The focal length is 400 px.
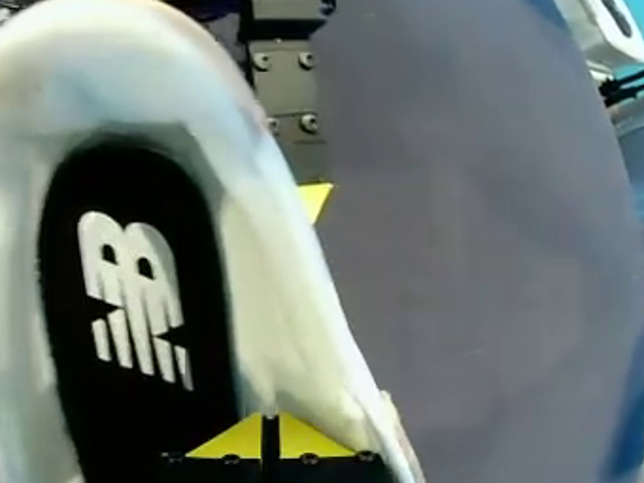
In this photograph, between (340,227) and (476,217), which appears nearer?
(340,227)

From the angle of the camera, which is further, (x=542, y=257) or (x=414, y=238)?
(x=542, y=257)

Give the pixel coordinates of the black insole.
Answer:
(135, 348)

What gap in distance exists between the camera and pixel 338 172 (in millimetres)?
184

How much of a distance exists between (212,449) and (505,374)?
17.7cm

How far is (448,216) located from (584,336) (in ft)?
0.479

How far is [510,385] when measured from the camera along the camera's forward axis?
203 millimetres

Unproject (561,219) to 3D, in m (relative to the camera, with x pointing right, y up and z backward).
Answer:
(0.163, 0.016, -0.235)

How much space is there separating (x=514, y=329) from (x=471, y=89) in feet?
0.472

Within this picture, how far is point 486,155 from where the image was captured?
0.217 meters

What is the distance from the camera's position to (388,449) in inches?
3.52

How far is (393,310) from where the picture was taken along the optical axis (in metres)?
0.183

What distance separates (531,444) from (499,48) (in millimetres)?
265

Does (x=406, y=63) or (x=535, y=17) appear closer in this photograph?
(x=406, y=63)

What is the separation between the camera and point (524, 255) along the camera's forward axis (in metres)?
0.217

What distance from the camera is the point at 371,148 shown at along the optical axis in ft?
0.629

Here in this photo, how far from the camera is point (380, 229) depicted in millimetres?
187

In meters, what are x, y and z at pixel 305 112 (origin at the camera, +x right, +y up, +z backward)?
(-0.004, 0.039, -0.116)
